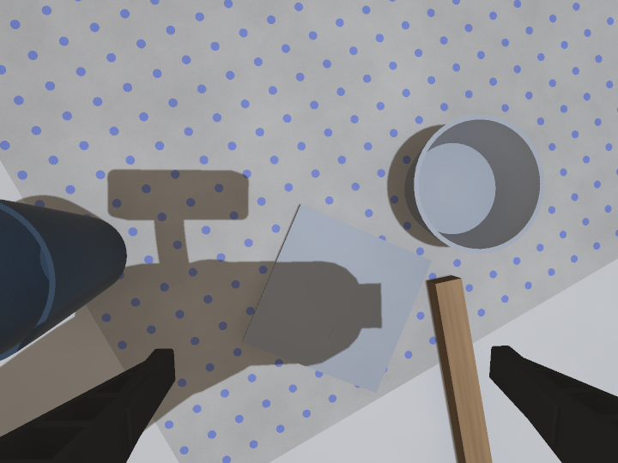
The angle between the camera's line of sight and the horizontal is 83 degrees.
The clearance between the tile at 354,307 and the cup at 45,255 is 0.081 metres.
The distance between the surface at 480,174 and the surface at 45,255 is 0.238 metres.
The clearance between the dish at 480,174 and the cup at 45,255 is 0.163 metres.
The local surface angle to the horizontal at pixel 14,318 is 85 degrees.
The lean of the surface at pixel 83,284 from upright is 5 degrees.
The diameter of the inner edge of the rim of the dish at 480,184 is 0.073 metres.
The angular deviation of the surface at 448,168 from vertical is 90 degrees.
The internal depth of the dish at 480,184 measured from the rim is 0.031 metres.
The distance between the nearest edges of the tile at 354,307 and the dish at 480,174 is 0.016 metres.
